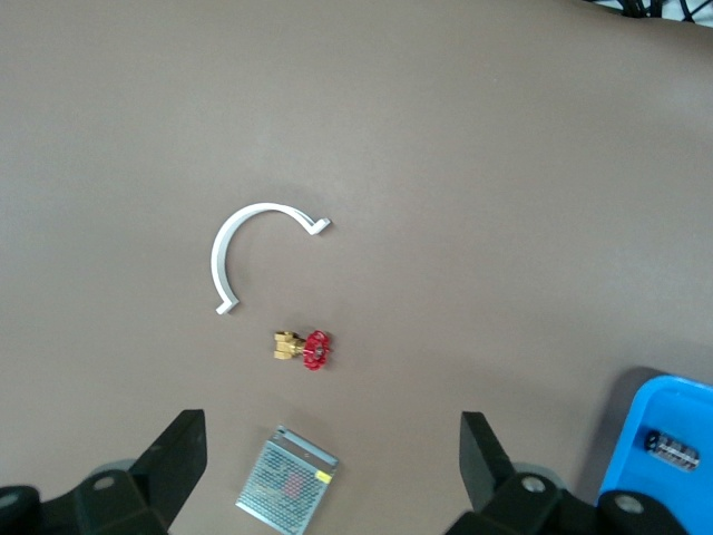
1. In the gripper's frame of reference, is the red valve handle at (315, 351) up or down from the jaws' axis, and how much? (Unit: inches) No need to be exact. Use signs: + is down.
3
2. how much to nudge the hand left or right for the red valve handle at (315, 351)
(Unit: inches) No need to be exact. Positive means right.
-2
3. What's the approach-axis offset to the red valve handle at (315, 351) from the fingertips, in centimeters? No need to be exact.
39
